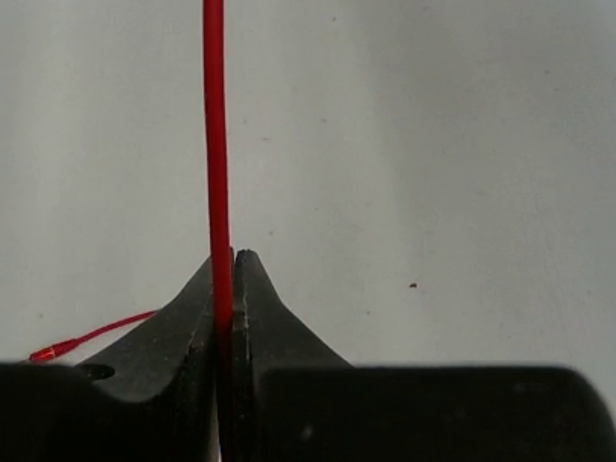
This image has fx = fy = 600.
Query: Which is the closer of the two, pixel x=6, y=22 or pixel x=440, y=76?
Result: Pixel x=6, y=22
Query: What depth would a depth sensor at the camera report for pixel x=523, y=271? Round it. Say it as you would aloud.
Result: Forty centimetres
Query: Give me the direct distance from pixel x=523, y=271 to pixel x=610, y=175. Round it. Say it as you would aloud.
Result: Twelve centimetres
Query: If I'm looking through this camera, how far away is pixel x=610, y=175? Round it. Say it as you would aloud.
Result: Forty-five centimetres
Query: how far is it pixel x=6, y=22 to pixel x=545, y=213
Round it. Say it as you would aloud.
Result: Thirty-nine centimetres
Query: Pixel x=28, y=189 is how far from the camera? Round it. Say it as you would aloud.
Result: Thirty-four centimetres
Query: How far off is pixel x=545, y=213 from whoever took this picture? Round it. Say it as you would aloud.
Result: Forty-two centimetres
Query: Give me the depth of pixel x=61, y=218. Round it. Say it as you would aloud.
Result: Thirty-three centimetres
